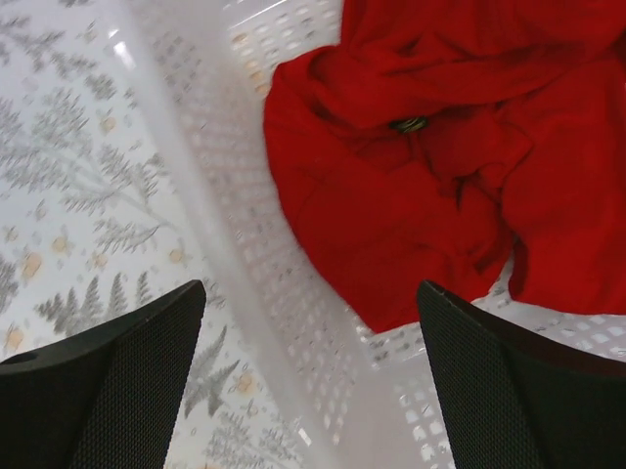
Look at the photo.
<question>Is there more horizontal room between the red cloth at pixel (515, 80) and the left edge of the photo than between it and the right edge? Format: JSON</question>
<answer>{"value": "yes"}</answer>
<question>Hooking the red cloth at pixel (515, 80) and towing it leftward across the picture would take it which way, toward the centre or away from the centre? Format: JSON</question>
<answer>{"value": "toward the centre"}</answer>
